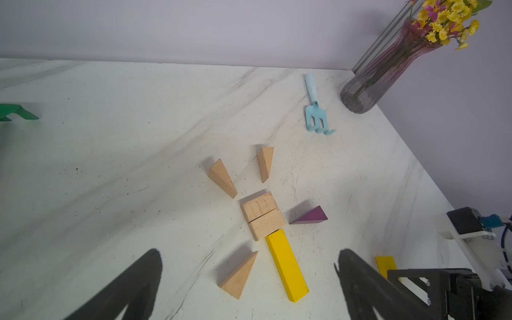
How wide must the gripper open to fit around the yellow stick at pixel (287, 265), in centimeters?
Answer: 3.3 centimeters
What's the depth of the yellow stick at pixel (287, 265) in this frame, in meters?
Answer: 0.280 meters
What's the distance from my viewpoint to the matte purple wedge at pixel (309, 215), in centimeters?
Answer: 31.6 centimeters
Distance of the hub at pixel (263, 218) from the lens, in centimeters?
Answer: 30.0 centimeters
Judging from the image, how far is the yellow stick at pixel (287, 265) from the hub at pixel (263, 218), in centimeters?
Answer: 7.4 centimeters
